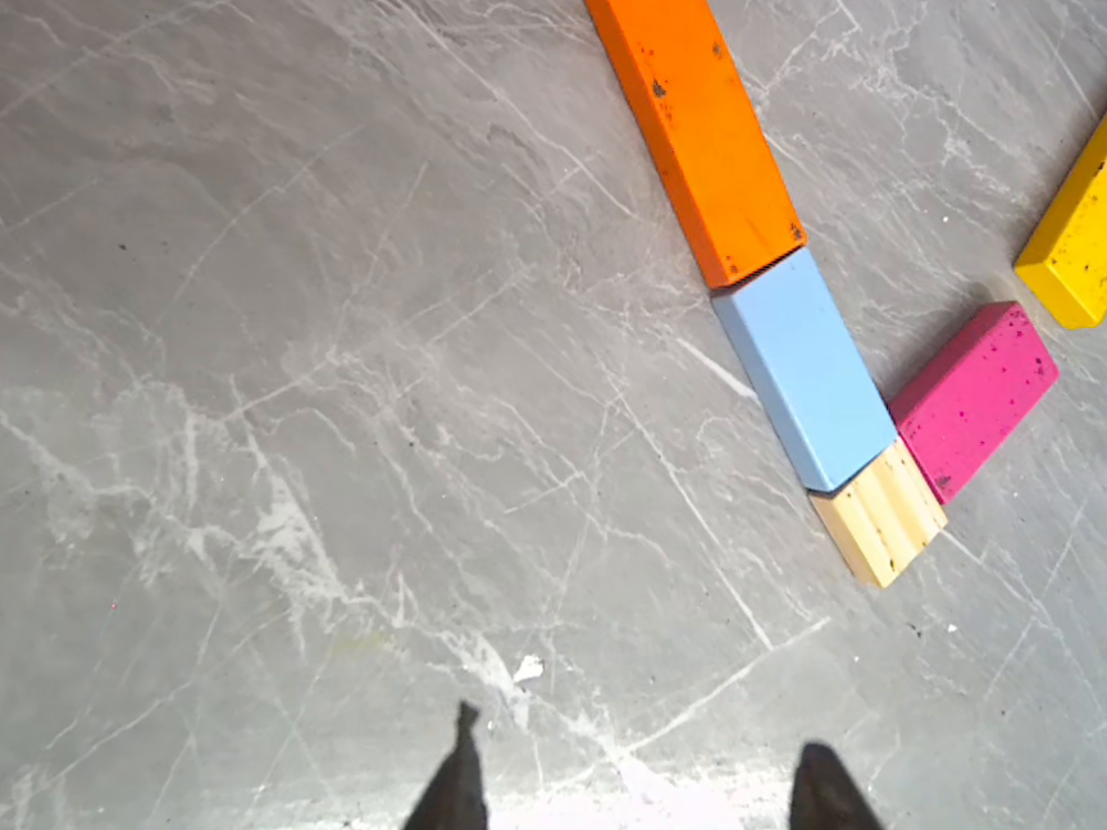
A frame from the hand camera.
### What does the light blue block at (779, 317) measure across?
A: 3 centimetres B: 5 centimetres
A

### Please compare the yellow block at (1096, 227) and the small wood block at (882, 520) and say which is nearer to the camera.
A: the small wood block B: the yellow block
A

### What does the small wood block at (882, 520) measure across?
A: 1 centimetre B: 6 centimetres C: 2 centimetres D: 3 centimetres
D

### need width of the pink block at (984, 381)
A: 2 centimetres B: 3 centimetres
B

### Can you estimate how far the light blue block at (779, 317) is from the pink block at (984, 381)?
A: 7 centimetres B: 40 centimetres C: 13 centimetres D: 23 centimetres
A

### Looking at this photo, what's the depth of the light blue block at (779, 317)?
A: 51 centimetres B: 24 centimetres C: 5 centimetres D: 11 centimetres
B

